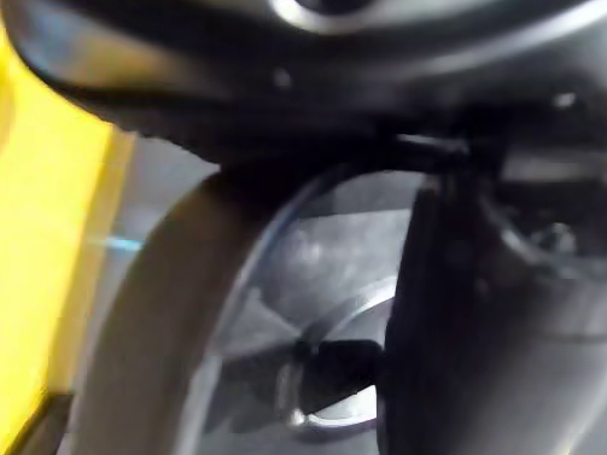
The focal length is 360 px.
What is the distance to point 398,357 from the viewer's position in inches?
2.83

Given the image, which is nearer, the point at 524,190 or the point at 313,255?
the point at 524,190

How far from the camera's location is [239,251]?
6.3cm

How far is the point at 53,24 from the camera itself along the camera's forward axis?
0.158 feet

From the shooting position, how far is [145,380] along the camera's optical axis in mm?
62

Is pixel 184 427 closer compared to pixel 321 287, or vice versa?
pixel 184 427

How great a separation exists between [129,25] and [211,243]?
0.034 m

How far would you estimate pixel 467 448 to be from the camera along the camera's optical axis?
0.058m

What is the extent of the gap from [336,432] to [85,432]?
2.58 inches

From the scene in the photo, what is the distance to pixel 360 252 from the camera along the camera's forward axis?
97mm

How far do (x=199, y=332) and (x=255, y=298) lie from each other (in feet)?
0.056

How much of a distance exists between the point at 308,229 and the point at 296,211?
15mm

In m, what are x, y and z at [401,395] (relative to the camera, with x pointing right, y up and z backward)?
(0.020, -0.035, -0.072)

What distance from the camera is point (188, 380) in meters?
0.060

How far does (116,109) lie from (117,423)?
52 mm

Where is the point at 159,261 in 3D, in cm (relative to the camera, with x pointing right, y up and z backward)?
(-2.6, -0.6, -6.9)

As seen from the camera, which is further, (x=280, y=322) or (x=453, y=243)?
(x=280, y=322)

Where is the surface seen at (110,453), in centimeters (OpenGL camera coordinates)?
(-3.3, -3.8, -6.3)

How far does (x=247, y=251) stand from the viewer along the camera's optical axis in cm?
6.3

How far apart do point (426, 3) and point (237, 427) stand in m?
0.086

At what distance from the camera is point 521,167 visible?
0.048 meters
